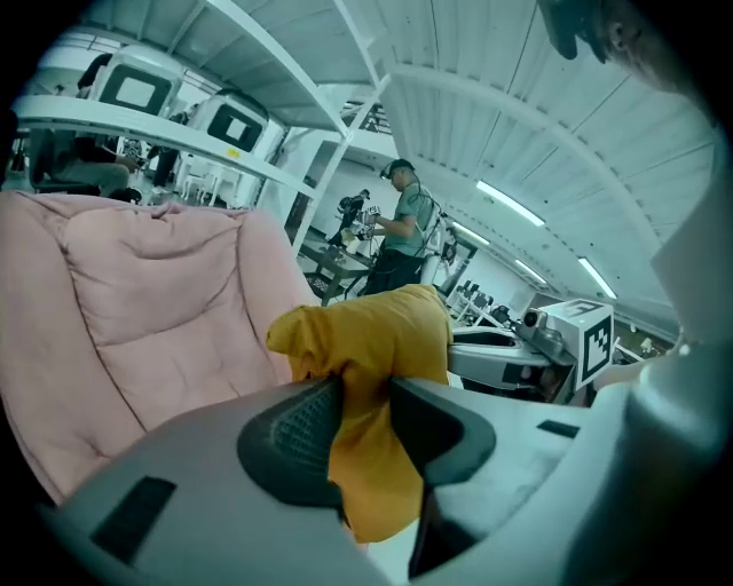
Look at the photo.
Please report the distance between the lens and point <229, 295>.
371 mm.
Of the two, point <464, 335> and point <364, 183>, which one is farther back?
Point <364, 183>.
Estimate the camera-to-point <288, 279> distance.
467 mm.
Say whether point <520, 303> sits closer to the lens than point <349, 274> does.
No.
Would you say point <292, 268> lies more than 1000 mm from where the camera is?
No.
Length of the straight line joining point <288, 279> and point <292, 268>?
38 mm.
